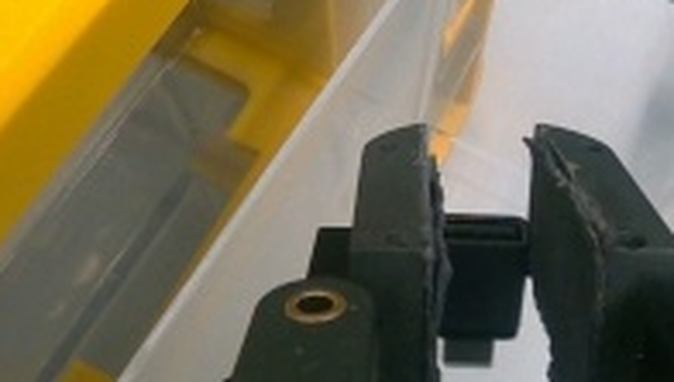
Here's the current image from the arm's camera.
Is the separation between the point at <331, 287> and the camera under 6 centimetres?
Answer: no
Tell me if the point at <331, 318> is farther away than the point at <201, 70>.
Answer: no
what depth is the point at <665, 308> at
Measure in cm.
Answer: 7.0
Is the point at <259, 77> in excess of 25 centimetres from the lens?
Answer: no
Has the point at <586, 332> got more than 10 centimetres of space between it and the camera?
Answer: no
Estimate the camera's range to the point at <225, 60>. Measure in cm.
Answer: 20.5
